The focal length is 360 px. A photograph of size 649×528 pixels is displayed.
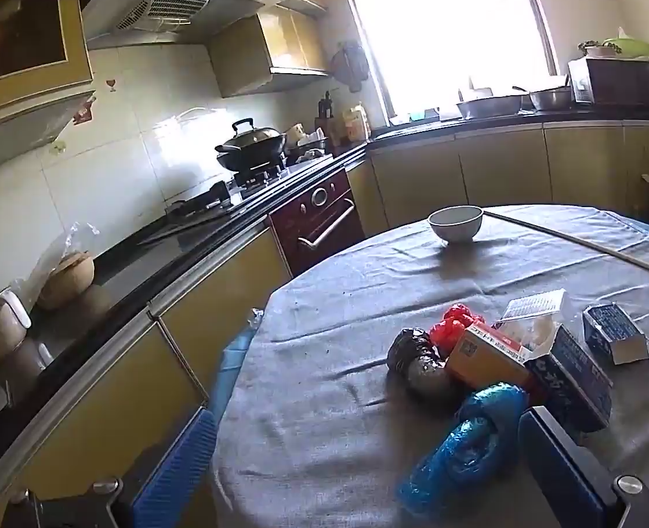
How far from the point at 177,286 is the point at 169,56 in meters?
1.261

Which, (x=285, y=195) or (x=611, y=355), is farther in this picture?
(x=285, y=195)

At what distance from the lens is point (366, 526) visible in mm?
240

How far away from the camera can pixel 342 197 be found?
4.358 ft

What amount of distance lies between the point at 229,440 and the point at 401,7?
240.6cm

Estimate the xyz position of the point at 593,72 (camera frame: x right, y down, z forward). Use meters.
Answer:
(1.260, -1.012, 1.197)

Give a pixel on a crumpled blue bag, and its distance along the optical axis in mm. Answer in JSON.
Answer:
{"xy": [467, 442], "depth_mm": 232}

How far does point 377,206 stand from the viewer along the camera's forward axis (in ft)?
5.650

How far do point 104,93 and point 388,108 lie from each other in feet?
5.531

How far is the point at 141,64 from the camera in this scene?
3.826 ft

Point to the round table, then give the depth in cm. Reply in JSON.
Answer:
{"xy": [343, 518], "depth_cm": 25.4}

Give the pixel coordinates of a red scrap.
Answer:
[456, 322]

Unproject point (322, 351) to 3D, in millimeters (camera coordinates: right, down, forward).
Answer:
(-4, 127, 506)

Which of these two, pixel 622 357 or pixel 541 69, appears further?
pixel 541 69

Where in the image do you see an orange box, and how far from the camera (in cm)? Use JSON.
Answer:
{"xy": [488, 358], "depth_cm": 29.6}

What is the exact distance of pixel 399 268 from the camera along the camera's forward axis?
68.1 centimetres

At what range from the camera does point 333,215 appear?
1238mm

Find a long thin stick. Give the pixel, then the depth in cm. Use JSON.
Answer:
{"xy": [594, 245], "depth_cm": 51.0}

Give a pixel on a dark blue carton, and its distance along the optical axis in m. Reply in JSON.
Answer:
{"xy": [577, 379], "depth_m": 0.227}

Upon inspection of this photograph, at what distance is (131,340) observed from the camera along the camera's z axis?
523mm

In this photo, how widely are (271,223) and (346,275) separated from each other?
11.68 inches

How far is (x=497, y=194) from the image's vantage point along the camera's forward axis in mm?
1532

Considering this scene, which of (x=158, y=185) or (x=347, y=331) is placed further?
(x=158, y=185)
